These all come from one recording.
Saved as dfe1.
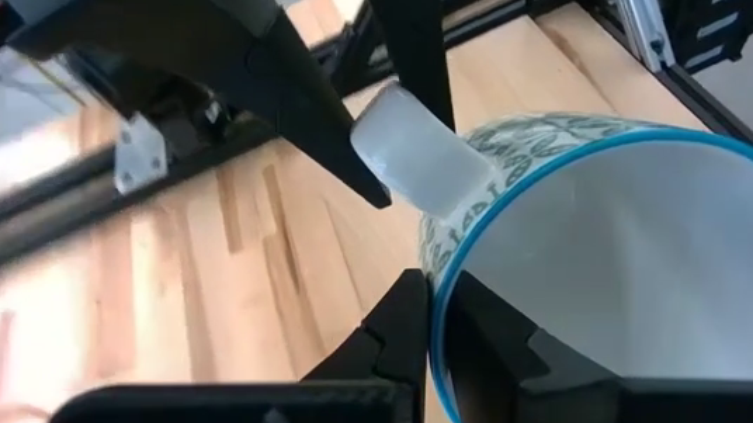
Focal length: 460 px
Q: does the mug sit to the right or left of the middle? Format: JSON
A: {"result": "right"}
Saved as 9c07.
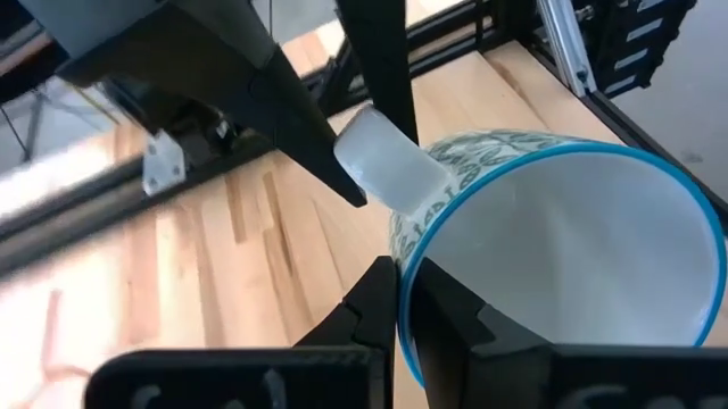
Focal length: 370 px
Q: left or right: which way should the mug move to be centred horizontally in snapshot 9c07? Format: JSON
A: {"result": "left"}
